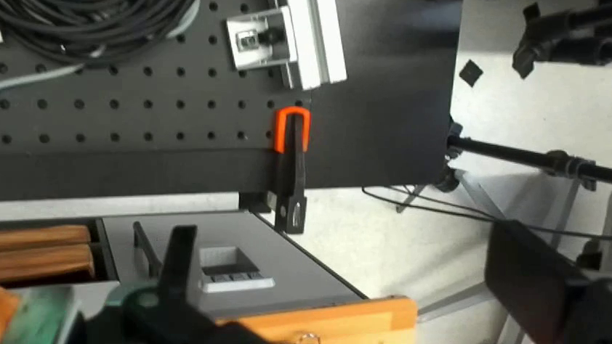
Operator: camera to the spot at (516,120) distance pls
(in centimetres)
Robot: 182.4 cm
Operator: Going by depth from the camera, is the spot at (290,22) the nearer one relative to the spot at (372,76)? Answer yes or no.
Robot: Yes
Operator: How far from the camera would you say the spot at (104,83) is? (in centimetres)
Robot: 43.8 cm
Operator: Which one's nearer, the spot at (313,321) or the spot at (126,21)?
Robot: The spot at (126,21)
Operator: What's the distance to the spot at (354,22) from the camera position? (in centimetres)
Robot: 53.2 cm
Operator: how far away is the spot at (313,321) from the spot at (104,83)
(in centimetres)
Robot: 39.9 cm
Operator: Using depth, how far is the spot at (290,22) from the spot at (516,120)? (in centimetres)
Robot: 154.3 cm
